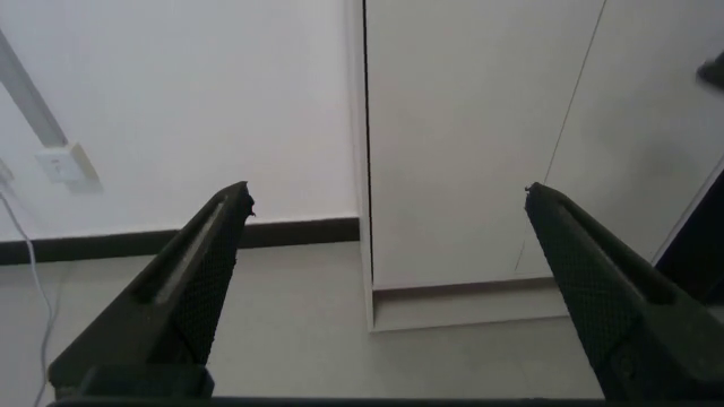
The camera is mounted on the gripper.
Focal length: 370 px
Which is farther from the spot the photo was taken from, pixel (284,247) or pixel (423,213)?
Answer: pixel (284,247)
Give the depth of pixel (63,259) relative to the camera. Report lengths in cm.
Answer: 76.5
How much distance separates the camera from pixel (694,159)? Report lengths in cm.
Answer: 45.0
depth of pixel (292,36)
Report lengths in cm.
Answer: 55.9
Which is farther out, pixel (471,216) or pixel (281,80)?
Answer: pixel (281,80)
